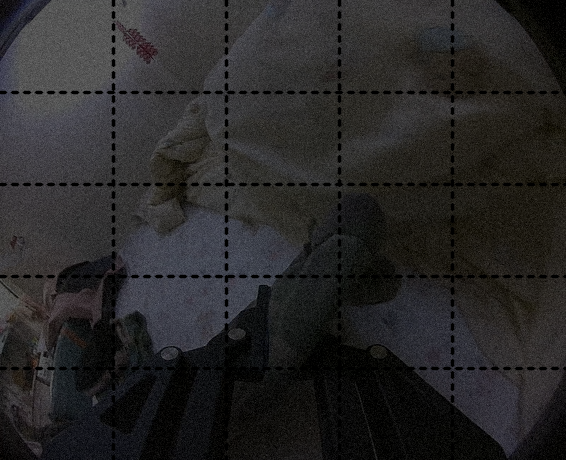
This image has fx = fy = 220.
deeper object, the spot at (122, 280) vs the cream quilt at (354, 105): the spot at (122, 280)
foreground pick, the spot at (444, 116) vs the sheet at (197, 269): the spot at (444, 116)
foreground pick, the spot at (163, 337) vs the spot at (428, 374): the spot at (428, 374)
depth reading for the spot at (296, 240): 340 millimeters
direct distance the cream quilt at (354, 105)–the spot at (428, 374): 243 millimeters
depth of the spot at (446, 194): 131 millimeters
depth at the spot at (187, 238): 635 millimeters
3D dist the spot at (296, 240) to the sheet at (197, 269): 273 millimeters
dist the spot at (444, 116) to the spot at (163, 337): 570 millimeters
